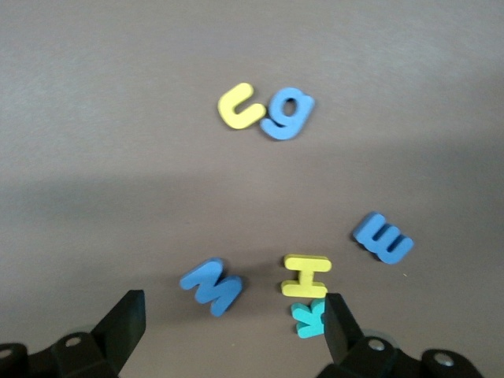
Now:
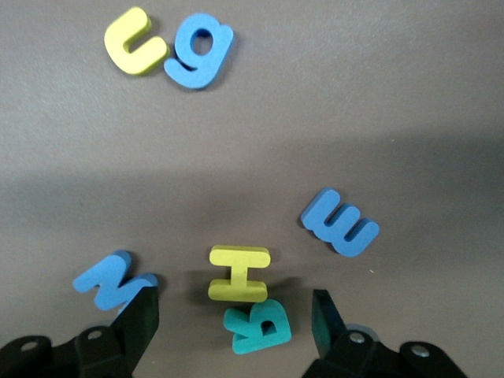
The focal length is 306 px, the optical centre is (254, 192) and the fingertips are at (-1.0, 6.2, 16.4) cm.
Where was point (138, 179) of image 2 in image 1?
[234, 203]
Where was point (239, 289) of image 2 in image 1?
[306, 288]
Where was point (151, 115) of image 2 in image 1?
[247, 157]
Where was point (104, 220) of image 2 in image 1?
[206, 235]
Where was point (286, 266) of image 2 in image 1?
[340, 270]
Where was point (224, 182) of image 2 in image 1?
[298, 206]
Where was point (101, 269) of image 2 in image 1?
[202, 272]
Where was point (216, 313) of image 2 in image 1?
[286, 306]
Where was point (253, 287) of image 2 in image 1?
[317, 286]
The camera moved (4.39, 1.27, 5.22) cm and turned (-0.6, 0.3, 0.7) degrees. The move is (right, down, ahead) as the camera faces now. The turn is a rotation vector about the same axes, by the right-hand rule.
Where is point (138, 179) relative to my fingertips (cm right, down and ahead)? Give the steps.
In image 1: (234, 203)
Lens distortion: small
Without the rotation = (234, 203) rotated by (0.6, -0.3, -0.7) degrees = (233, 200)
Shift in x = 233 - 138 = 95 px
Pixels from centre = 233 - 254 = -21 px
Depth = (focal length * move right - pixels from centre * move ahead) / shift = (306 * 4.39 - (-21) * 5.22) / 95 = (1343.34 - (-109.62)) / 95 = 1452.96 / 95 = 15.3 cm
Right of the camera = (x - centre x) * depth / focal length = (138 - 254) * 15.3 / 306 = -5.8 cm
Down from the camera = (y - centre y) * depth / focal length = (179 - 192) * 15.3 / 306 = -0.7 cm
From the fingertips = (right, down, depth) - fingertips = (-5.8, -0.7, 15.3) - (-1.0, 6.2, 16.4) = (-4.8, -6.9, -1.1) cm
If I closed now, would that point be between the fingertips? no
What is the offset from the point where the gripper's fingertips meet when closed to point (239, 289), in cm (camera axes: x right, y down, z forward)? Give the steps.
In image 1: (306, 288)
Lens distortion: small
Without the rotation = (306, 288) rotated by (0.6, -0.3, -0.7) degrees = (305, 284)
Shift in x = 305 - 239 = 66 px
Pixels from centre = 305 - 254 = 51 px
Depth = (focal length * move right - pixels from centre * move ahead) / shift = (306 * 4.39 - 51 * 5.22) / 66 = (1343.34 - 266.22) / 66 = 1077.12 / 66 = 16.3 cm
Right of the camera = (x - centre x) * depth / focal length = (239 - 254) * 16.3 / 306 = -0.8 cm
Down from the camera = (y - centre y) * depth / focal length = (289 - 192) * 16.3 / 306 = 5.2 cm
From the fingertips = (right, down, depth) - fingertips = (-0.8, 5.2, 16.3) - (-1.0, 6.2, 16.4) = (0.2, -1.0, -0.1) cm
If I closed now, would that point be between the fingertips? maybe
